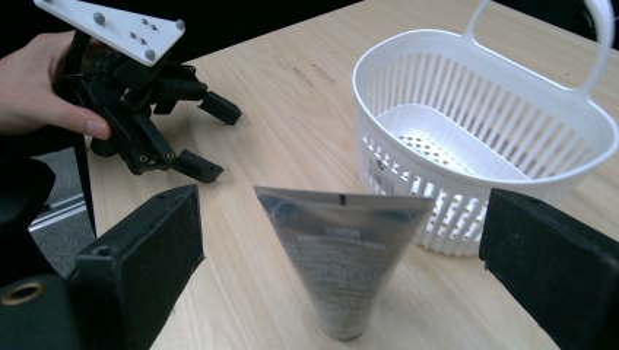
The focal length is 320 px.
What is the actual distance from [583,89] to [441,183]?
0.341 ft

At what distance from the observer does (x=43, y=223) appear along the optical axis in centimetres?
103.9

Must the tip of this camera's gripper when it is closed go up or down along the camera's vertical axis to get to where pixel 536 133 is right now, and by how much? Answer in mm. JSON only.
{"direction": "up", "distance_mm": 36}

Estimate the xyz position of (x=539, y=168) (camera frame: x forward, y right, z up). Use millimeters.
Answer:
(228, 167, 5)

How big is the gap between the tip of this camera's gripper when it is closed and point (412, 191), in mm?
101

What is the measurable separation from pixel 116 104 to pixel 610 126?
33.2cm

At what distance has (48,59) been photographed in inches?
9.89

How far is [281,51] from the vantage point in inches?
17.37

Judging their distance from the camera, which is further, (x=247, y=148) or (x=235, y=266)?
(x=247, y=148)

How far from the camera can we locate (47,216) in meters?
1.057

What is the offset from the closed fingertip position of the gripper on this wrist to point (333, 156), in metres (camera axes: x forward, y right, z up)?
(0.199, 0.015, 0.024)

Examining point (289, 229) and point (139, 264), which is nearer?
point (139, 264)

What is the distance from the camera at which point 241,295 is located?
0.233 meters

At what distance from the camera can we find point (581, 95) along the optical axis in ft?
0.611

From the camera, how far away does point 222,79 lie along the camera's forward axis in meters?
0.411

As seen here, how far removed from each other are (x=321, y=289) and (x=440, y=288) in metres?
0.121

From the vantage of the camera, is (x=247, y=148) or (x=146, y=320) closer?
(x=146, y=320)

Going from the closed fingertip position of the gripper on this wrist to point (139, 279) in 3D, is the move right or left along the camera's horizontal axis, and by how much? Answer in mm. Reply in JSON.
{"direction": "left", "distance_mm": 42}

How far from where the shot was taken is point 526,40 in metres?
0.414

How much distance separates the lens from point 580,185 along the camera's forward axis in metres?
0.268

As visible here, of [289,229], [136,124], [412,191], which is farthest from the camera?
[136,124]

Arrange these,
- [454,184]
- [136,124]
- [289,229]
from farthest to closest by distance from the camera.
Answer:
[136,124] → [454,184] → [289,229]

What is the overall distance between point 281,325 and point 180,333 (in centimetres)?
7.1

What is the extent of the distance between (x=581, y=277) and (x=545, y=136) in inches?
7.53

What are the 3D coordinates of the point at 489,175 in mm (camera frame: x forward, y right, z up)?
(267, 153, -1)

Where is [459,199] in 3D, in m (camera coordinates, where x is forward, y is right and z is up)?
(0.179, 0.085, -0.014)

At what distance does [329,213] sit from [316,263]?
3.0 centimetres
